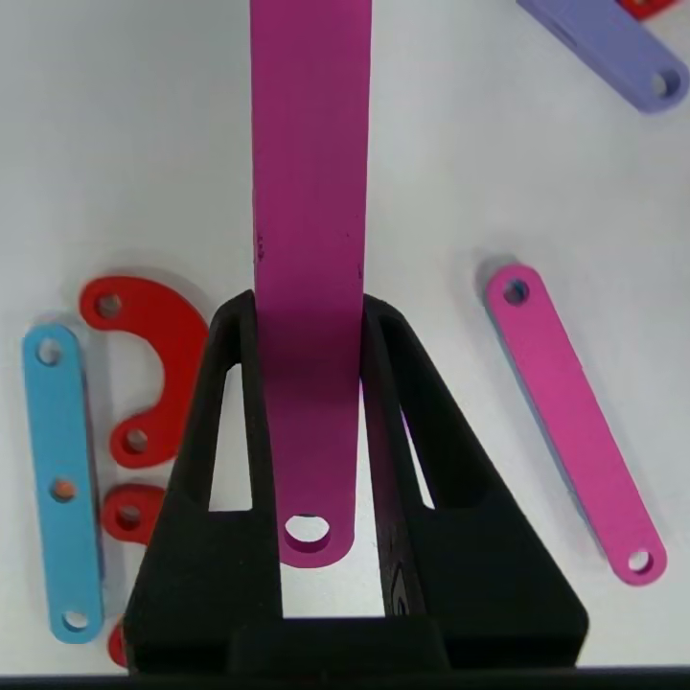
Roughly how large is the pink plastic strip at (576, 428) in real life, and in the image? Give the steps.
Real size ≈ 13.2 cm
Edge pixels: (503, 268), (647, 584)
Size in pixels = √((647 − 503)² + (584 − 268)²) = 347 px
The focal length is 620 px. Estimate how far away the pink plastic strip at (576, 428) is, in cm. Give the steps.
Depth = focal length × real size ÷ size in pixels = 620 × 13.2 ÷ 347 = 23.6 cm
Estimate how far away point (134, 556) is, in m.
0.24
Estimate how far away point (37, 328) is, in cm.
21.6
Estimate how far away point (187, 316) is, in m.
0.22
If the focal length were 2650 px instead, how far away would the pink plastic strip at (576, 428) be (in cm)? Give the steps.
Depth = focal length × real size ÷ size in pixels = 2650 × 13.2 ÷ 347 = 100.8 cm
